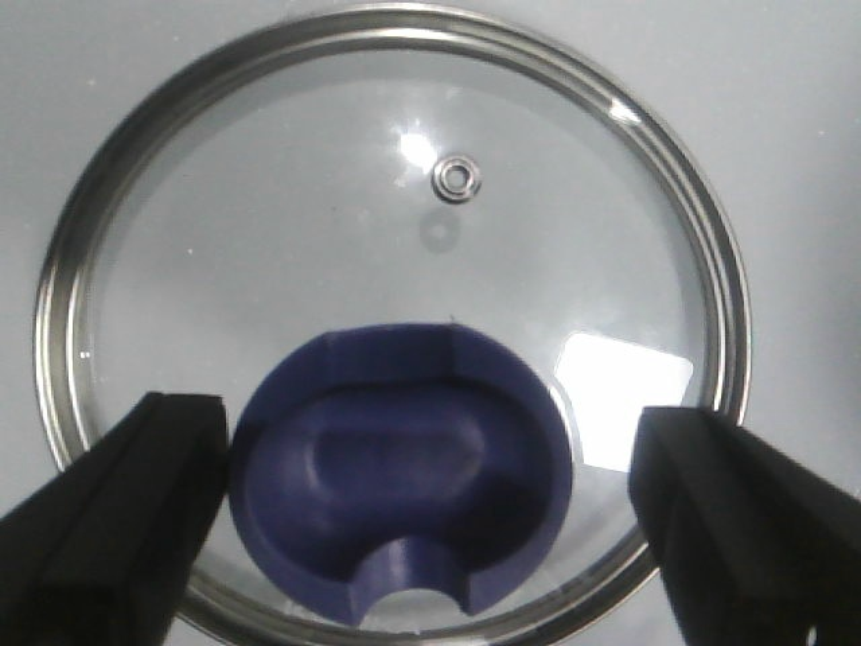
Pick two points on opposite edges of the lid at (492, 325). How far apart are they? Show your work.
Actual size ≈ 17.5 cm
Edges: (36, 325), (747, 325)
Size in the image = 747 - 36 = 711 px
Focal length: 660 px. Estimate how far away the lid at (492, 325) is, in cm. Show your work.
Depth = focal length · actual size / size in the image = 660 · 17.5 / 711 = 16.2 cm
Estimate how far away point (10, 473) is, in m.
0.177
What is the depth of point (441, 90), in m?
0.158
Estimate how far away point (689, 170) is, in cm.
15.9
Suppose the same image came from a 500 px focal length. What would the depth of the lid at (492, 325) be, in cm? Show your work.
Depth = focal length · actual size / size in the image = 500 · 17.5 / 711 = 12.3 cm
